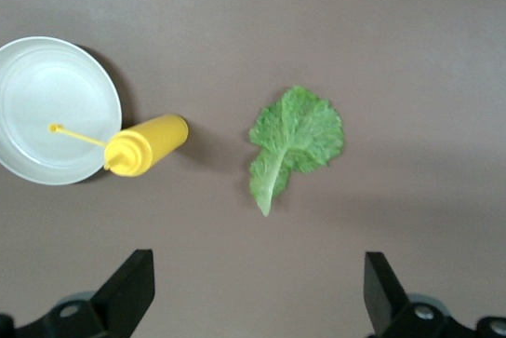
Relative to the gripper, how far over to the left or right is the yellow bottle in cm? Round it. The TCP must translate sideways to align with the yellow bottle, by 13 cm left.
up or down, tool frame, gripper line to the yellow bottle, how far
In cm, please. Round it. The vertical component of the yellow bottle's offset from the gripper axis, in the wrist image, is 2 cm up.
what's the side-to-side gap from the fingers to the lettuce leaf
In cm, please. Round it. The arm's lateral step to align the jaws with the lettuce leaf is 3 cm right.
Up-down offset from the TCP line to the lettuce leaf, per the wrist camera in cm? Round it. The end-effector-frame vertical offset from the gripper line to the lettuce leaf comes out to 2 cm up.
